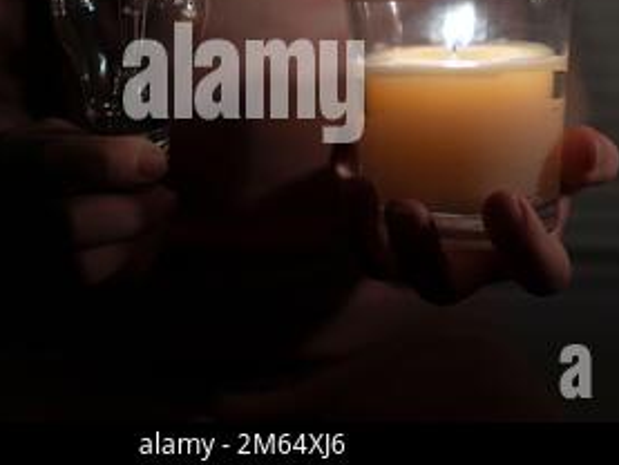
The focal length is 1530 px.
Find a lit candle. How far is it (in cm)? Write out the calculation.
Position in the image: (463, 117)
Opposite edges: (363, 135), (564, 101)
Apparent span = sqrt((564 - 363)^2 + (135 - 101)^2) = 204 px
Physical span: about 7.2 cm
Distance from the camera = focal length * physical span / apparent span = 1530 * 7.2 / 204 = 54.0 cm
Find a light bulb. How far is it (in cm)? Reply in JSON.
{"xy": [121, 14], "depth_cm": 58.5}
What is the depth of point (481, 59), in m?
0.537
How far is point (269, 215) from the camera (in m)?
0.658
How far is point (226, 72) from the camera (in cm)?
64.8
